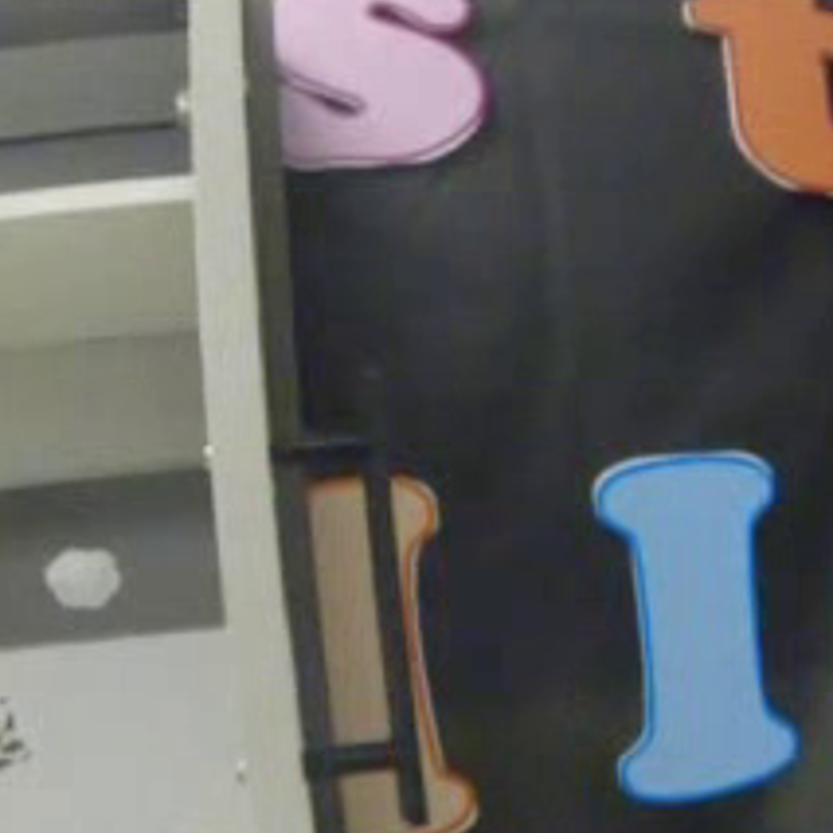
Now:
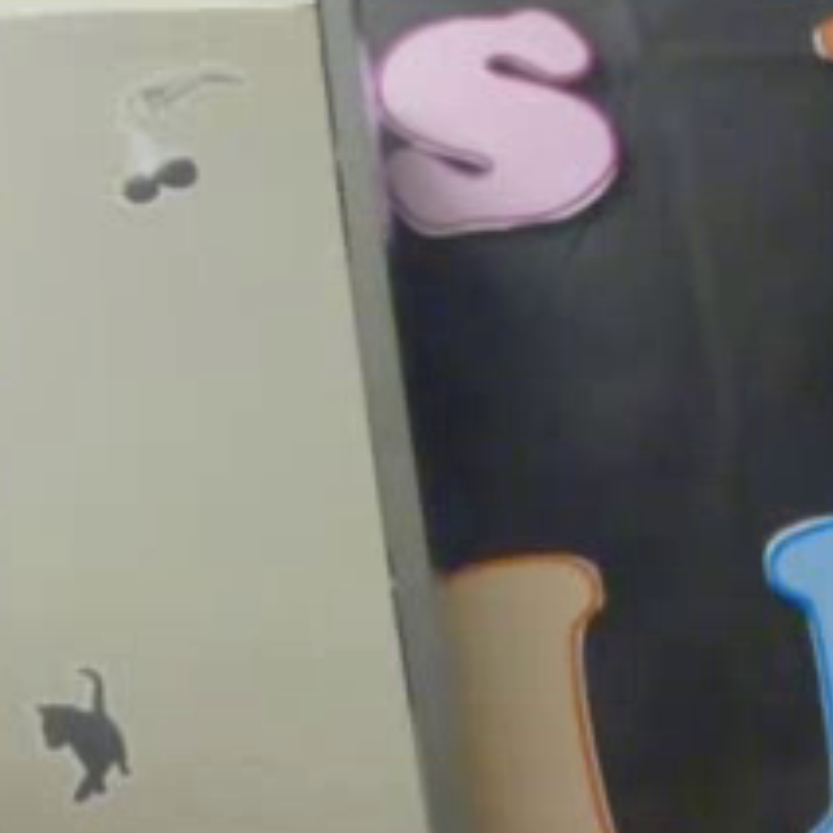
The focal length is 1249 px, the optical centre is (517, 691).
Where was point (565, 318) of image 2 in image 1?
[419, 255]
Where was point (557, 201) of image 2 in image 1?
[422, 144]
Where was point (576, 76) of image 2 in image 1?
[453, 27]
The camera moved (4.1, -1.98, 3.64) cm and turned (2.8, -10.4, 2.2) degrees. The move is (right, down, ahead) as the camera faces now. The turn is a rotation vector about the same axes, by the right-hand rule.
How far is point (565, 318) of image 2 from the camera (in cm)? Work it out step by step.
Same point in image 1: (419, 255)
Lens distortion: too large to triangulate
Depth by eye ~ 89.4 cm
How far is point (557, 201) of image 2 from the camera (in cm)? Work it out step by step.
Same point in image 1: (422, 144)
Lens distortion: too large to triangulate
Depth by eye ~ 89.0 cm
